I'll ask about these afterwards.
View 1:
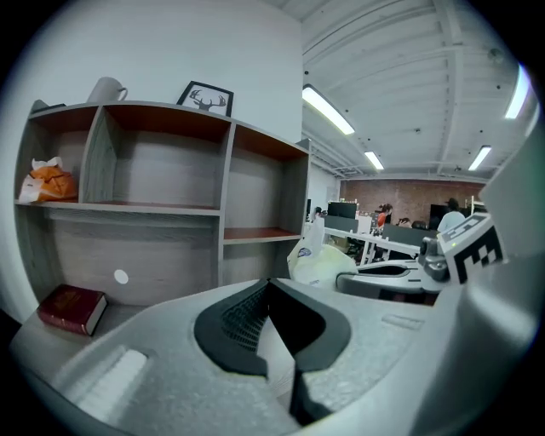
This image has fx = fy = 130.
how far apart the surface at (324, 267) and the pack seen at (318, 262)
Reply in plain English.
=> ~11 millimetres
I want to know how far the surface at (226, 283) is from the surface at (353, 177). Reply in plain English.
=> I get 5106 millimetres.
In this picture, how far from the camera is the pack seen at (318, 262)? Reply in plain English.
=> 164 millimetres or so.
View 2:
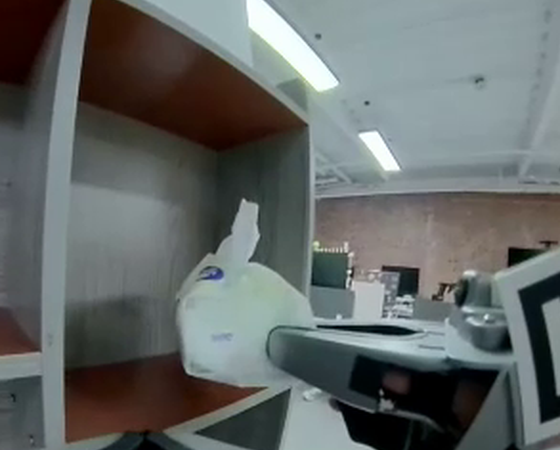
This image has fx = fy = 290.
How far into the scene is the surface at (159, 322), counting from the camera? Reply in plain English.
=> Around 291 millimetres.
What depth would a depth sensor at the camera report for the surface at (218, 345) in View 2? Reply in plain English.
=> 174 millimetres from the camera.
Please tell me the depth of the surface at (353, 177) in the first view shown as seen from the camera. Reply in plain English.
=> It's roughly 4071 millimetres from the lens.
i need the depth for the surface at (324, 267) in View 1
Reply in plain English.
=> The depth is 161 millimetres.
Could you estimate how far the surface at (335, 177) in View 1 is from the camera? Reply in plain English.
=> 4590 millimetres from the camera.
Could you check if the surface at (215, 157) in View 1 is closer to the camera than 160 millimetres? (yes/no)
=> no
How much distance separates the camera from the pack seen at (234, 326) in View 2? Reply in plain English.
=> I'd estimate 178 millimetres.
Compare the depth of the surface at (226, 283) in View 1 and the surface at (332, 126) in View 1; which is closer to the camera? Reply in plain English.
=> The surface at (226, 283) in View 1 is in front.
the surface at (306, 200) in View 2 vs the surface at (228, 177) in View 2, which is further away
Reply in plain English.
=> I think the surface at (228, 177) in View 2.
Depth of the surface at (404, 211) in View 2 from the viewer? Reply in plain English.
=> The surface at (404, 211) in View 2 sits about 4761 millimetres away.
